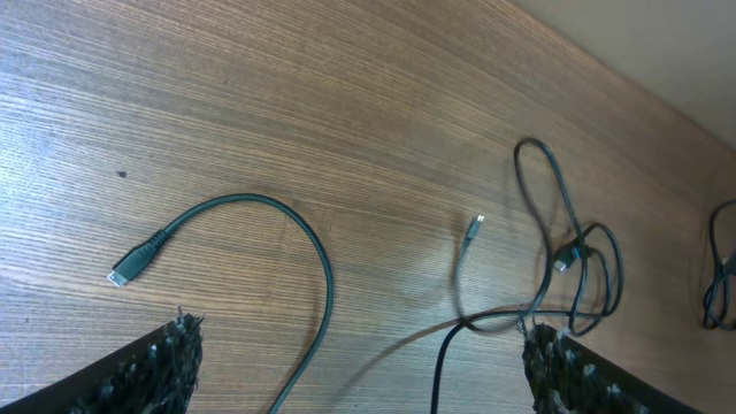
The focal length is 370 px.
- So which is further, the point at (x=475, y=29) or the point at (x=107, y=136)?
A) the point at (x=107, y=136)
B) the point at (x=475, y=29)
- B)
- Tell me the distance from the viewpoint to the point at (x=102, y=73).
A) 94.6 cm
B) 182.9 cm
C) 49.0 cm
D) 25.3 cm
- D)
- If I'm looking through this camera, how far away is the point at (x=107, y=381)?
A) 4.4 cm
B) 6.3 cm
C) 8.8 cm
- B)
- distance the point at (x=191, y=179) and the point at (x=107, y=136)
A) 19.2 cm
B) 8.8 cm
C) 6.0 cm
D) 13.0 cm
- C)
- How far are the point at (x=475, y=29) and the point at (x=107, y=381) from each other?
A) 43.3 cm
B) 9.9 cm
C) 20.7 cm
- A)
